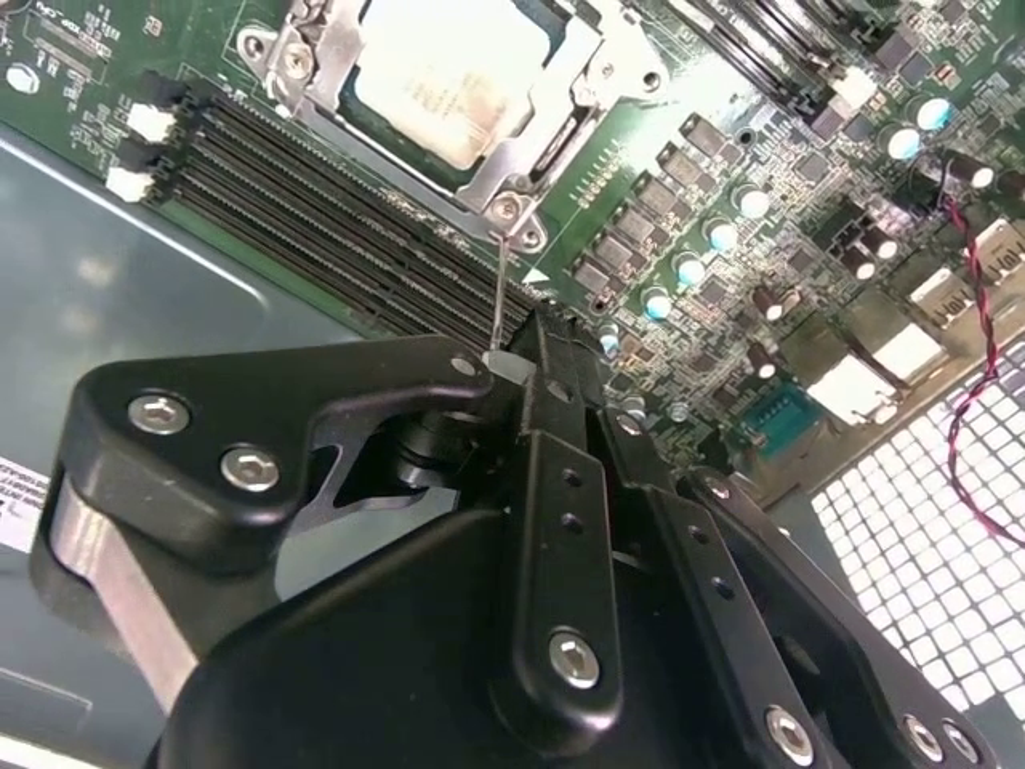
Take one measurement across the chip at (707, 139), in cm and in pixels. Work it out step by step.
Actual span ≈ 1.2 cm
Edge pixels: (687, 122), (720, 150)
Apparent span = √((720 - 687)² + (150 - 122)²) = 43 px
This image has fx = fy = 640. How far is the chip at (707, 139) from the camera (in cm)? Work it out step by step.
Depth = focal length · actual span / apparent span = 640 · 1.2 / 43 = 17.9 cm
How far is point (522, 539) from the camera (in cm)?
7.7
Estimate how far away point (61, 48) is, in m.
0.176
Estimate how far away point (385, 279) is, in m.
0.208
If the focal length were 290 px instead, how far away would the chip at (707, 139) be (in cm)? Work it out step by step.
Depth = focal length · actual span / apparent span = 290 · 1.2 / 43 = 8.1 cm
